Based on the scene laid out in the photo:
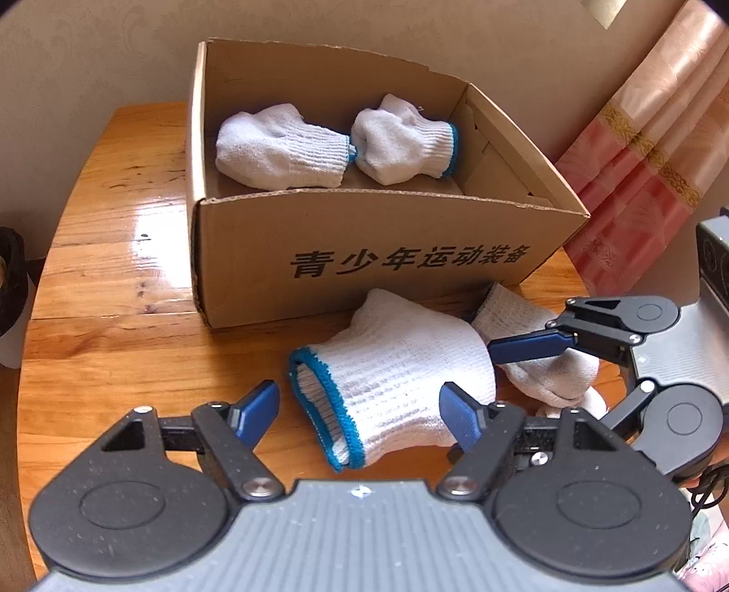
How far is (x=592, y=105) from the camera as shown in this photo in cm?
59.6

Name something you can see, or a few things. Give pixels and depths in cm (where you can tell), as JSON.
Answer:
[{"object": "dark bin", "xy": [12, 283]}, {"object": "blue cuff", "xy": [336, 393], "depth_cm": 15.4}, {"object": "round wooden table", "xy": [105, 346], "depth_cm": 16.8}, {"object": "pink striped curtain", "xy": [647, 160]}, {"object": "cardboard box", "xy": [255, 255], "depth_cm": 15.2}]

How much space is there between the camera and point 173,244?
218mm

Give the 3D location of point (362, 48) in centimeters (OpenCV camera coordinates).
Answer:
(0.5, -42.1, 43.7)

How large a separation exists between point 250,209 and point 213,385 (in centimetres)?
11.2

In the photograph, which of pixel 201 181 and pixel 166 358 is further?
pixel 166 358

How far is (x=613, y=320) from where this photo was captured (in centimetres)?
16.5

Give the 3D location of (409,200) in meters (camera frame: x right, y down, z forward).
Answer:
(0.024, -0.050, 0.154)

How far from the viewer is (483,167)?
328 mm

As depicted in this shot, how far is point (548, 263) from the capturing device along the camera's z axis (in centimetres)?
36.1

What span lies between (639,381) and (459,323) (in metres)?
0.118

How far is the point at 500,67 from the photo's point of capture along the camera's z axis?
502 millimetres

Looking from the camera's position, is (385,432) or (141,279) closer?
(385,432)

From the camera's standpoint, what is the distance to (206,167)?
0.850 feet

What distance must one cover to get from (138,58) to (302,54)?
32.7 centimetres

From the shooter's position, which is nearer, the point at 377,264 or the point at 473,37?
the point at 377,264

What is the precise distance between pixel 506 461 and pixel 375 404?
0.089 meters

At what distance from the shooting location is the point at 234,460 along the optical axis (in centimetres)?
6.6
